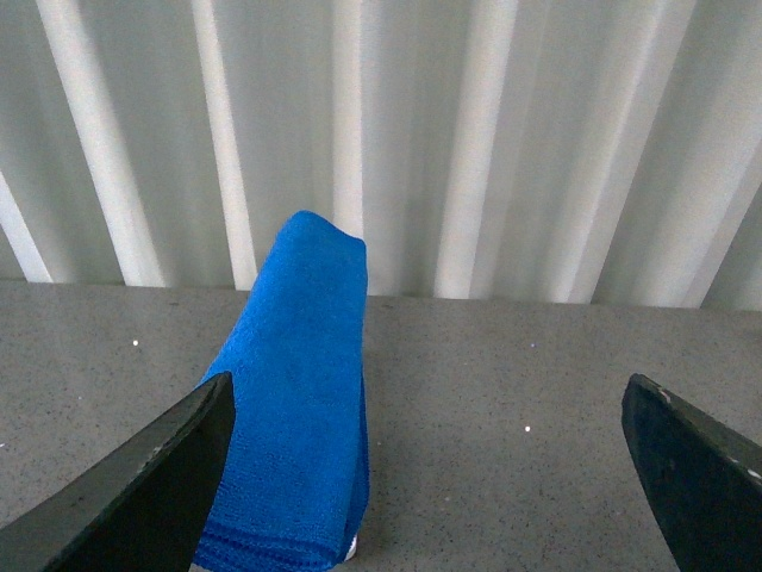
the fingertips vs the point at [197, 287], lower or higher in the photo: lower
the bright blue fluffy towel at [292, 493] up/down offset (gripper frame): 14.9 centimeters down
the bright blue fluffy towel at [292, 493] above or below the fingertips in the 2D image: below
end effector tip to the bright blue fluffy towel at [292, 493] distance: 18.2 centimeters
